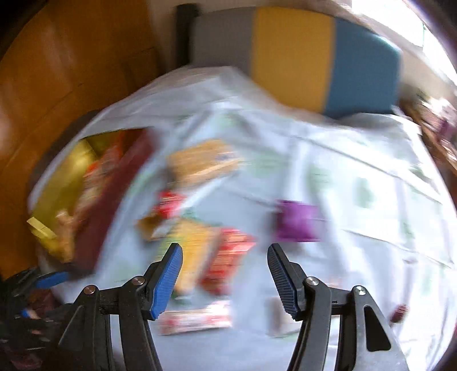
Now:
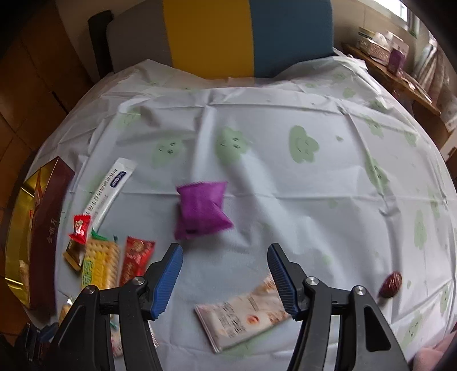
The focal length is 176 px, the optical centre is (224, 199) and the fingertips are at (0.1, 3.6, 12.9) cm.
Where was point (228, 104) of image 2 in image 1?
[315, 142]
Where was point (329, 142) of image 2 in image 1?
[381, 196]
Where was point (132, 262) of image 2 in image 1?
[226, 250]
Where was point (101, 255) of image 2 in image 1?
[191, 235]
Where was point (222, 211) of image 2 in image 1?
[313, 228]
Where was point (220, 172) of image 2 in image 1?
[309, 197]
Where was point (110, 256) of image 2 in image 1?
[202, 239]
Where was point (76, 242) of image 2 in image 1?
[160, 215]
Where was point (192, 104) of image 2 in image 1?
[284, 131]
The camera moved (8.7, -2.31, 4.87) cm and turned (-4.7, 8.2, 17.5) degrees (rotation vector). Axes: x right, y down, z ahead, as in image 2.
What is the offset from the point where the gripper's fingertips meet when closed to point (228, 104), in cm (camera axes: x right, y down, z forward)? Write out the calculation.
Match in image 1: (315, 142)
Lens distortion: too large to triangulate
Depth ≈ 26.3 cm
Right of the camera ≈ 0.7 cm
Down from the camera ≈ -15.9 cm
From the fingertips = (right, down, depth) − fingertips = (0.7, -15.9, 26.3) − (0.1, 3.6, 12.9) = (0.6, -19.5, 13.4) cm
Between the fingers? no
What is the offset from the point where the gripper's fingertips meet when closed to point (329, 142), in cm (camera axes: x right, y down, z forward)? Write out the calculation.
Match in image 1: (381, 196)
Lens distortion: too large to triangulate
Depth ≈ 21.2 cm
Right of the camera ≈ 15.2 cm
Down from the camera ≈ -8.2 cm
From the fingertips = (right, down, depth) − fingertips = (15.2, -8.2, 21.2) − (0.1, 3.6, 12.9) = (15.1, -11.8, 8.3) cm
Between the fingers? no
